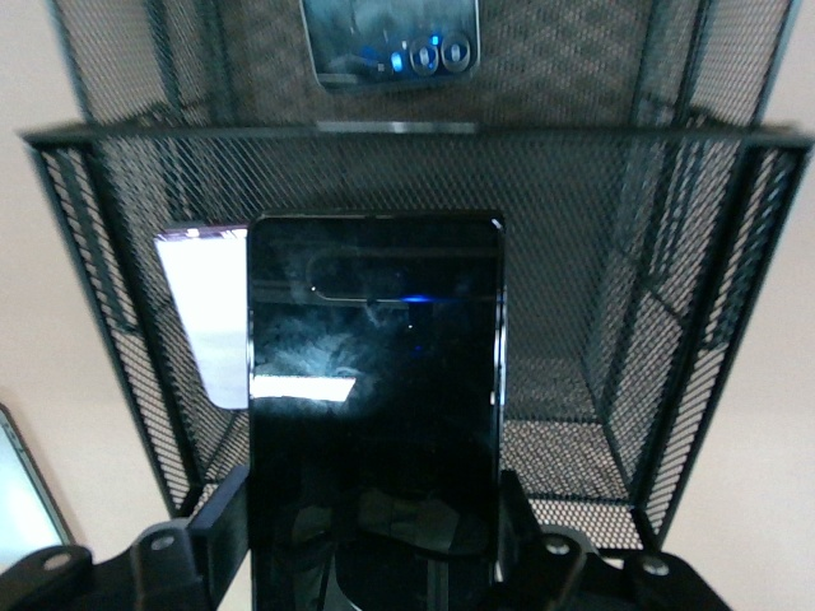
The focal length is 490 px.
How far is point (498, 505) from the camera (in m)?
0.138
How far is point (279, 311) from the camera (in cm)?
13.6
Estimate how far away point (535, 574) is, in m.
0.099
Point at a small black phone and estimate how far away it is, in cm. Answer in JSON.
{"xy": [377, 311], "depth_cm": 13.4}
